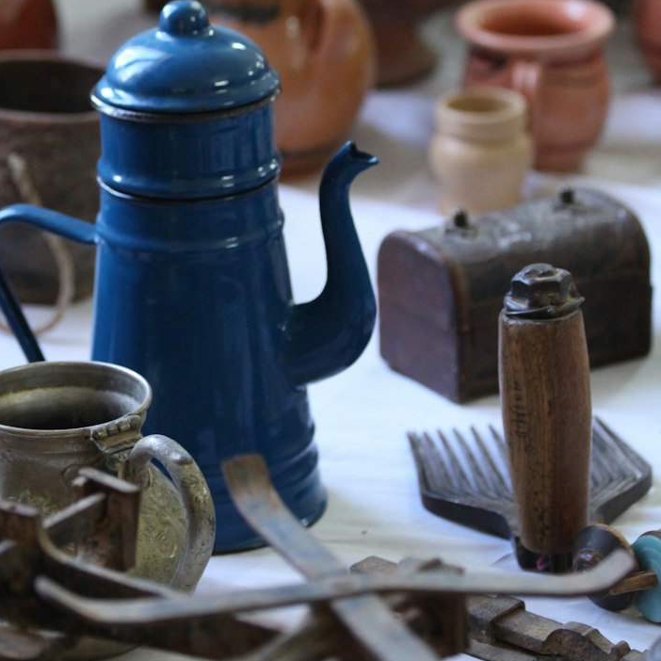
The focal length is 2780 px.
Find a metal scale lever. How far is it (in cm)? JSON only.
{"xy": [314, 649], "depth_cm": 108.0}
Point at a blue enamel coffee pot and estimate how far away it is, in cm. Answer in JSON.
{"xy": [208, 257], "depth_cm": 131.5}
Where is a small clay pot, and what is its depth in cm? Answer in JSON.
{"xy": [289, 19], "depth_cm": 171.0}
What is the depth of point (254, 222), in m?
1.324
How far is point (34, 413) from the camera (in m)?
1.262
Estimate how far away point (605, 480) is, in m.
1.357
